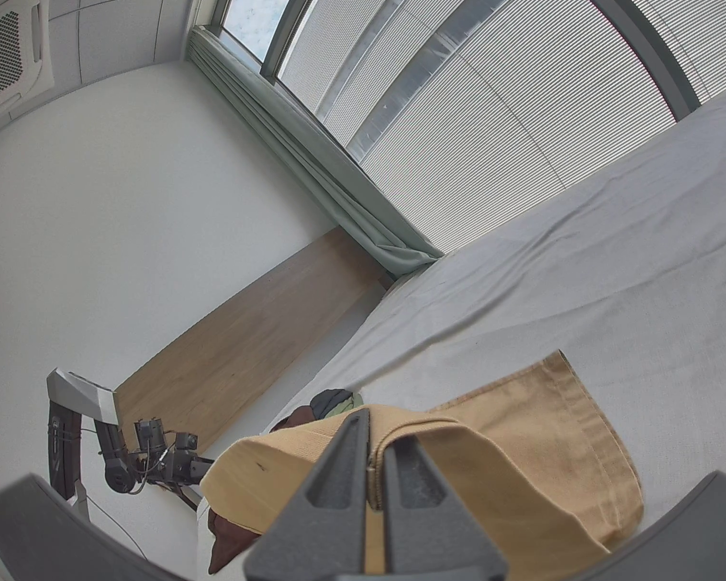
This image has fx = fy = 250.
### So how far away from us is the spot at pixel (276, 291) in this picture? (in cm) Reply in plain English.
The distance between the lens and the spot at pixel (276, 291) is 111.3 centimeters.

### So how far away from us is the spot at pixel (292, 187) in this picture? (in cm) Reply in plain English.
The distance between the lens and the spot at pixel (292, 187) is 137.4 centimeters.

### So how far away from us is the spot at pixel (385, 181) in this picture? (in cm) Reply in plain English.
The distance between the lens and the spot at pixel (385, 181) is 121.7 centimeters.

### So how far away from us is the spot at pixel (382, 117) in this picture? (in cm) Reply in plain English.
The distance between the lens and the spot at pixel (382, 117) is 105.6 centimeters.

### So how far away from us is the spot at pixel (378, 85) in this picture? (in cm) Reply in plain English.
The distance between the lens and the spot at pixel (378, 85) is 97.5 centimeters.

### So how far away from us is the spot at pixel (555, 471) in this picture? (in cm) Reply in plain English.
The distance between the lens and the spot at pixel (555, 471) is 15.7 centimeters.

